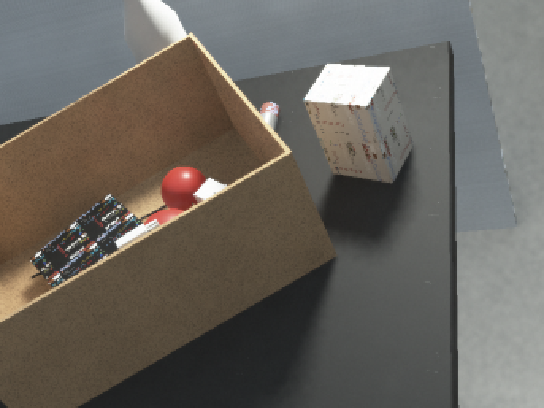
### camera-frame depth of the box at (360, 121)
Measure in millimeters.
around 934 mm

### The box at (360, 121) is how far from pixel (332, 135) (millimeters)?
around 55 mm

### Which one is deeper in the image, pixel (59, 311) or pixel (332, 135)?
pixel (332, 135)

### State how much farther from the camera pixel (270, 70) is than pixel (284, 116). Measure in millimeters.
around 389 mm

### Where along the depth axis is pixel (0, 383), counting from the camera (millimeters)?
around 850 mm

